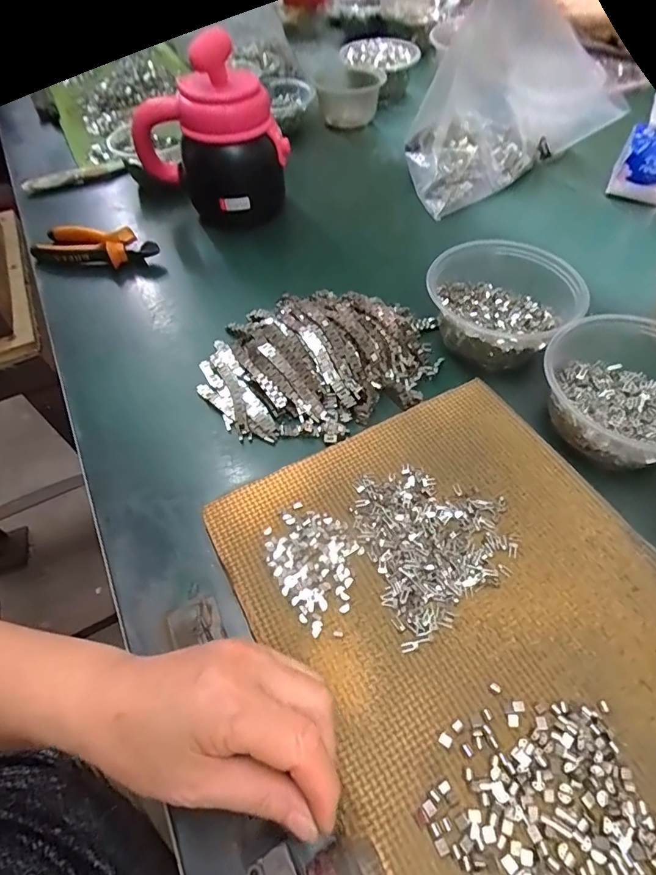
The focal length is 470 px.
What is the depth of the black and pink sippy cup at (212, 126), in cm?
56.7
